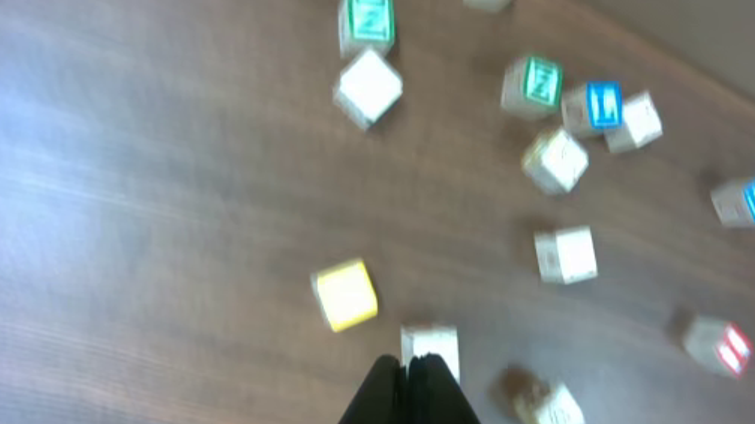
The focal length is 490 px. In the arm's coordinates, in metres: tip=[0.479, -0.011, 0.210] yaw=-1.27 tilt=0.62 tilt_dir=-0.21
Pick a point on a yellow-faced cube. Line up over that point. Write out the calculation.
Yellow-faced cube: pixel (340, 283)
Going straight down, the gripper lands at: (293, 286)
Error right in the picture ≈ 0.024 m
Error up in the picture ≈ 0.004 m
Picture right, in the arm's axes = (cos(yaw), sin(yaw)) = (cos(-1.27), sin(-1.27)) = (0.296, -0.955)
Picture up, in the arm's axes = (-sin(yaw), cos(yaw)) = (0.955, 0.296)
Move = error right × picture right + error up × picture up = 0.024 × (0.296, -0.955) + 0.004 × (0.955, 0.296) = (0.011, -0.022) m
Goal = tip + move = (0.479, -0.011) + (0.011, -0.022) = (0.490, -0.033) m
Distance to move = √(0.011² + (-0.022)²) = 0.025 m
Already lined up (within 0.02 m)? 0.025 ≥ 0.02, so no
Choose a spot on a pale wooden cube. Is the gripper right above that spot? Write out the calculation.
Pale wooden cube: pixel (367, 92)
Going straight down, the gripper lands at: (293, 286)
Error right in the picture ≈ 0.038 m
Error up in the picture ≈ 0.119 m
Picture right, in the arm's axes = (cos(yaw), sin(yaw)) = (cos(-1.27), sin(-1.27)) = (0.296, -0.955)
Picture up, in the arm's axes = (-sin(yaw), cos(yaw)) = (0.955, 0.296)
Move = error right × picture right + error up × picture up = 0.038 × (0.296, -0.955) + 0.119 × (0.955, 0.296) = (0.125, -0.001) m
Goal = tip + move = (0.479, -0.011) + (0.125, -0.001) = (0.604, -0.012) m
Distance to move = √(0.125² + (-0.001)²) = 0.125 m
Lined up (within 0.02 m)? 0.125 ≥ 0.02, so no
